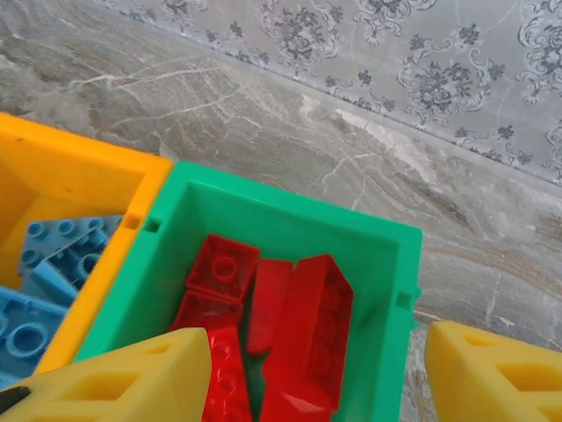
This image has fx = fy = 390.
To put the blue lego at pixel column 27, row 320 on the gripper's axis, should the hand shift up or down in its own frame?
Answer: You'd move down.
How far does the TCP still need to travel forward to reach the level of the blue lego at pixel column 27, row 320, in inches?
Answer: Roughly 2.9 in ahead of the tips.
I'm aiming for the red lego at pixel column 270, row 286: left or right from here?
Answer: Pretty sure it's left.
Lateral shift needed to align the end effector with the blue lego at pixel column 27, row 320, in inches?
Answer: Maybe 5.5 in left.
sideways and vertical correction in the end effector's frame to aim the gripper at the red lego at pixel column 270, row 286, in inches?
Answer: Move the gripper 0.9 in left and 2.3 in down.
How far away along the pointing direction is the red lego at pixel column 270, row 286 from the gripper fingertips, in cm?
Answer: 9.5 cm forward.
